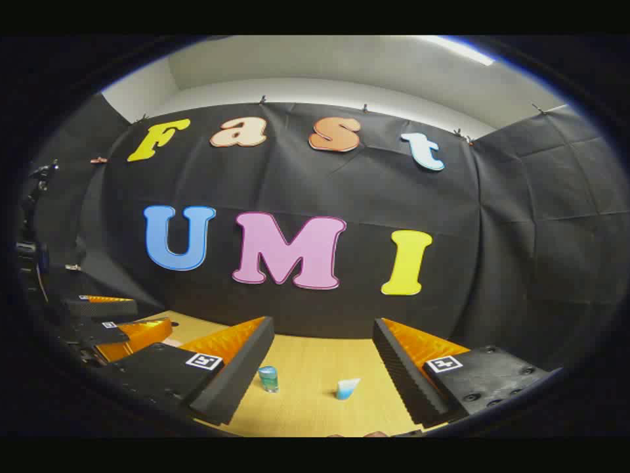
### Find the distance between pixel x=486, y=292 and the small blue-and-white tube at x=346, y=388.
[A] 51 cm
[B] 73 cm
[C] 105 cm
B

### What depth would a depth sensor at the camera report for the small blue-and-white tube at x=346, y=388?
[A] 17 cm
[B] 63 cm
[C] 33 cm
C

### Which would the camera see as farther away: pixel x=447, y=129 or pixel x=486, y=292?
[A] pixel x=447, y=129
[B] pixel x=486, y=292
A

